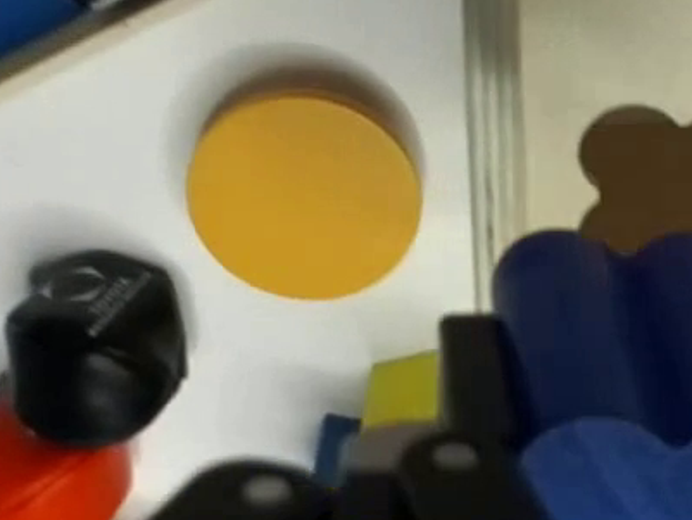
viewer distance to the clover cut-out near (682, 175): 240 mm.
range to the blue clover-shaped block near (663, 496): 139 mm.
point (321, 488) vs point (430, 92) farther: Point (430, 92).
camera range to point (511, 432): 133 mm.
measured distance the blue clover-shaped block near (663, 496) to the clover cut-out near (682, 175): 113 mm.
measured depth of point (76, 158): 402 mm.
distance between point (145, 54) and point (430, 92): 85 mm.
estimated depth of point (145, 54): 379 mm.
